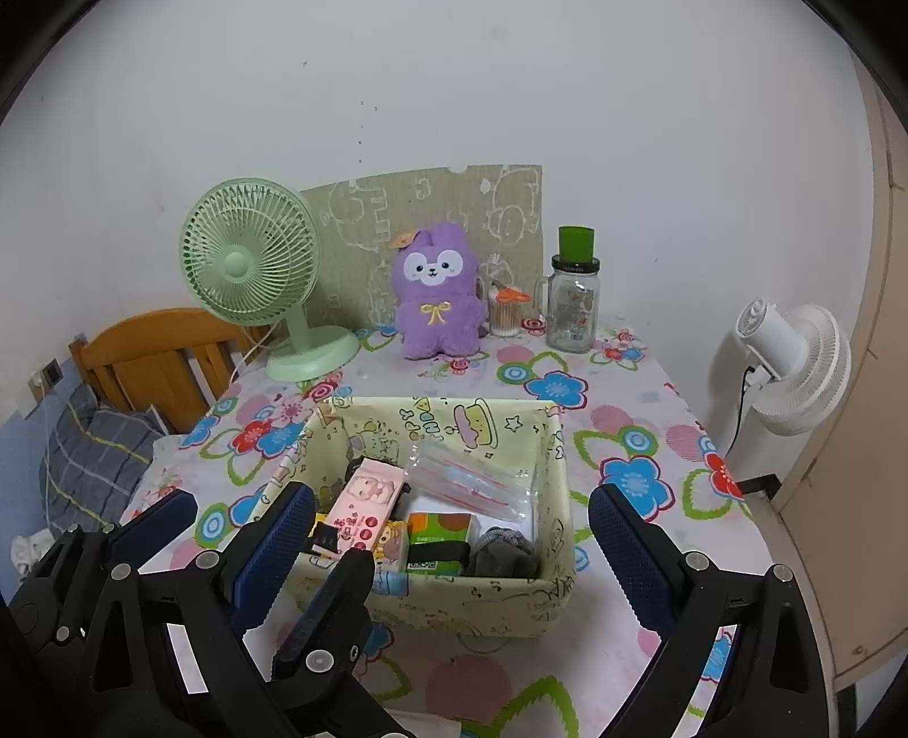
[INFO] farther from lens, the pink packet seen at x=364, y=506 or the purple plush toy seen at x=433, y=277: The purple plush toy
[INFO] the purple plush toy seen at x=433, y=277 width (real): 0.122 metres
